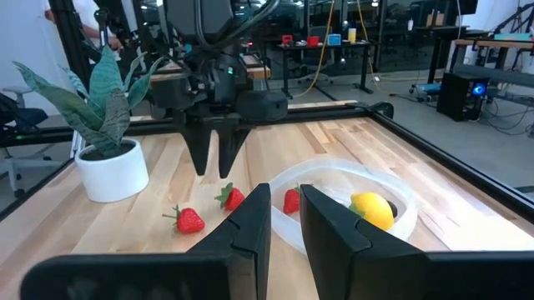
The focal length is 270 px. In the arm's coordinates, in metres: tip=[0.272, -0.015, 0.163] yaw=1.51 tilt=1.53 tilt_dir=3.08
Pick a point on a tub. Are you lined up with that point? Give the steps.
Tub: at (400, 196)
Going straight down, the gripper lands: below the image
Error right in the image ≈ 0.154 m
Error up in the image ≈ 0.198 m
Image right, in the arm's axes = (cos(yaw), sin(yaw)) = (cos(1.51), sin(1.51)) = (0.061, 0.998)
Image up, in the arm's axes = (-sin(yaw), cos(yaw)) = (-0.998, 0.061)
Move = error right × image right + error up × image up = 0.154 × (0.061, 0.998) + 0.198 × (-0.998, 0.061) = (-0.188, 0.166) m
Target = tip + move = (0.272, -0.015) + (-0.188, 0.166) = (0.084, 0.151) m
Length of the move = √((-0.188)² + 0.166²) = 0.251 m
Lined up (within 0.02 m)? 0.251 ≥ 0.02, so no
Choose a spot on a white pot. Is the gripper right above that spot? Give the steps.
White pot: at (111, 170)
Going straight down, the gripper lands: below the image
Error right in the image ≈ -0.254 m
Error up in the image ≈ 0.276 m
Image right, in the arm's axes = (cos(yaw), sin(yaw)) = (cos(1.51), sin(1.51)) = (0.061, 0.998)
Image up, in the arm's axes = (-sin(yaw), cos(yaw)) = (-0.998, 0.061)
Move = error right × image right + error up × image up = -0.254 × (0.061, 0.998) + 0.276 × (-0.998, 0.061) = (-0.291, -0.237) m
Target = tip + move = (0.272, -0.015) + (-0.291, -0.237) = (-0.019, -0.252) m
Length of the move = √((-0.291)² + (-0.237)²) = 0.375 m
Lined up (within 0.02 m)? 0.375 ≥ 0.02, so no
